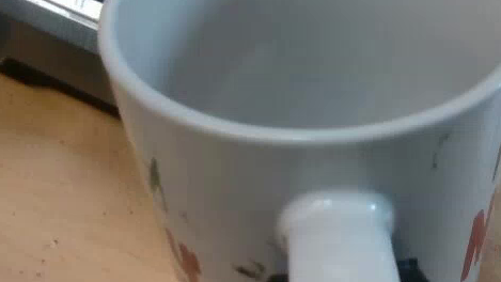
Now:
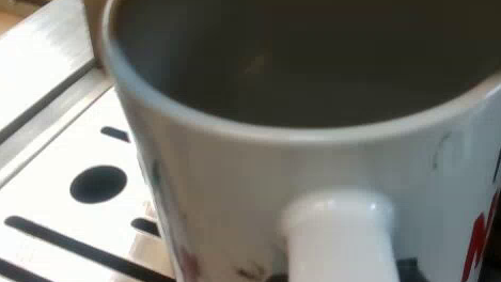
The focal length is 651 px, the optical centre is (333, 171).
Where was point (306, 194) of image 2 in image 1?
moved
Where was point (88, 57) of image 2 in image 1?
out of view
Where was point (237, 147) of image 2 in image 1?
moved
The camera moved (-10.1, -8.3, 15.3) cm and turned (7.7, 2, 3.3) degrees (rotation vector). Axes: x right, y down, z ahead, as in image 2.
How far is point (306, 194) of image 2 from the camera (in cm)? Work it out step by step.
Match in image 1: it moved, so can't triangulate
Depth ≈ 10.6 cm
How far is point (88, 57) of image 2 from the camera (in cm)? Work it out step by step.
Match in image 1: out of view, so can't triangulate
Depth ≈ 29.7 cm
